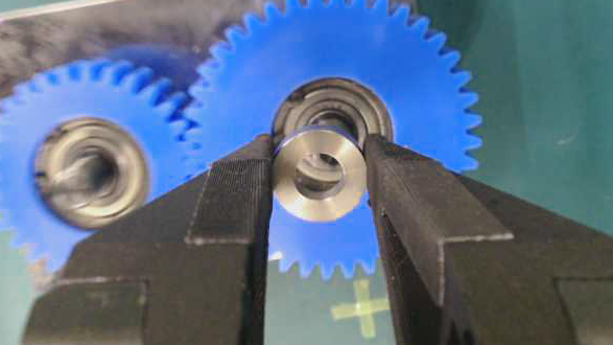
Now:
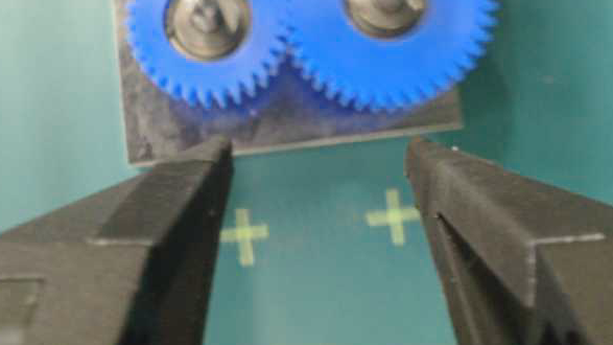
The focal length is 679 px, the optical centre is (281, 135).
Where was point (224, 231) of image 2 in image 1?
hidden
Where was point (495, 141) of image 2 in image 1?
hidden
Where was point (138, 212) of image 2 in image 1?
on the gripper
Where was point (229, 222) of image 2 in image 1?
hidden
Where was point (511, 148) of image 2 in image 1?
hidden
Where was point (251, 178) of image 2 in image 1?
hidden
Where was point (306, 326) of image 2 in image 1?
out of view
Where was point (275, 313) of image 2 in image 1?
out of view
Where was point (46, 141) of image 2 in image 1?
out of view
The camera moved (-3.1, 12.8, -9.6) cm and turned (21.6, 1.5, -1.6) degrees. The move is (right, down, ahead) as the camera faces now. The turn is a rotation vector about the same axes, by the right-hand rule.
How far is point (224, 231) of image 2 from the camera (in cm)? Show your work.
In image 1: hidden, so can't triangulate
Depth by eye ≈ 32.4 cm
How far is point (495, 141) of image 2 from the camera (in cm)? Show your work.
In image 1: hidden, so can't triangulate
Depth by eye ≈ 33.6 cm
